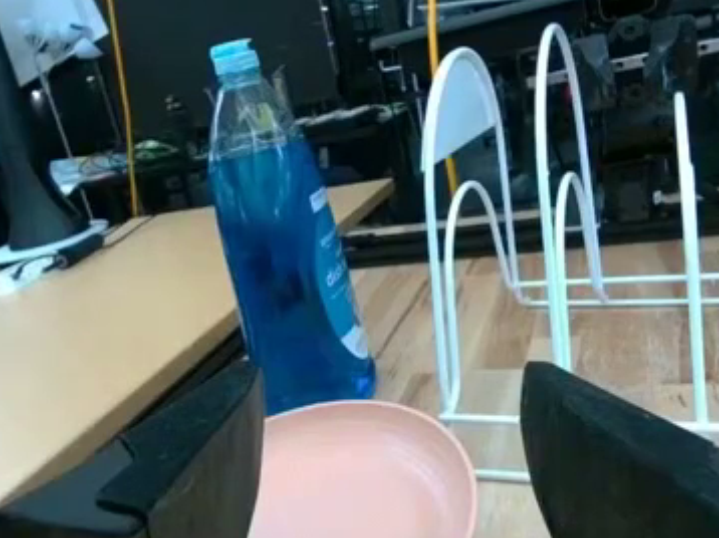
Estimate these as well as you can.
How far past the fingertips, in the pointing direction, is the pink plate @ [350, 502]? Approx. 0.22 meters.
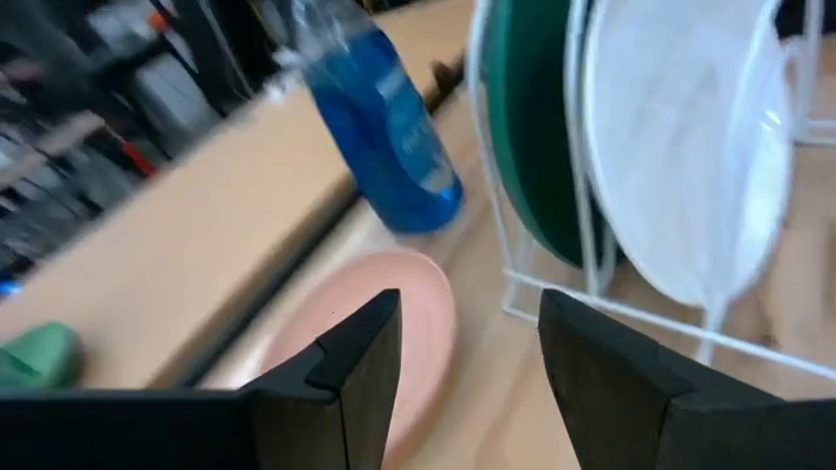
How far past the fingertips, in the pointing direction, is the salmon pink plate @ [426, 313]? Approx. 0.23 meters.
